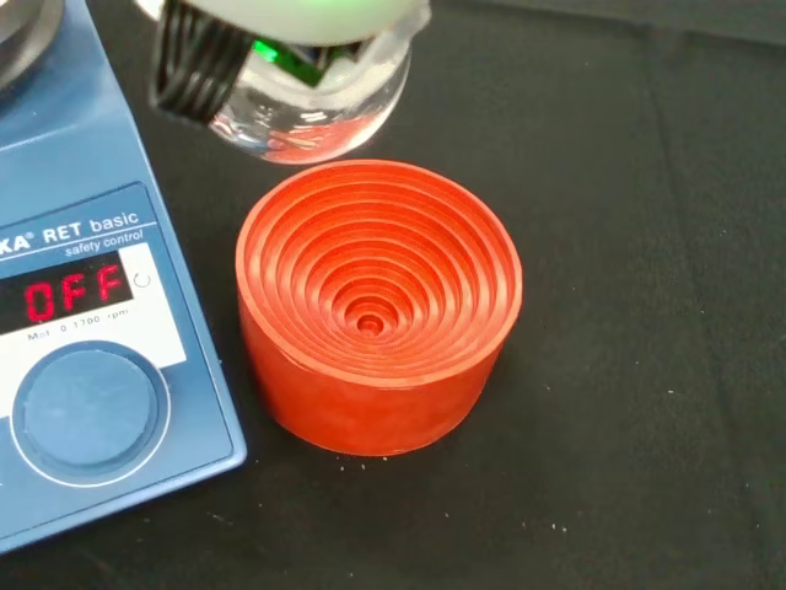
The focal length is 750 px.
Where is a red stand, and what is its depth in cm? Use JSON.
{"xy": [375, 302], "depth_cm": 28.3}
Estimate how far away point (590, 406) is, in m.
0.28
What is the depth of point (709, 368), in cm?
29.8
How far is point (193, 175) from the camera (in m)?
0.32
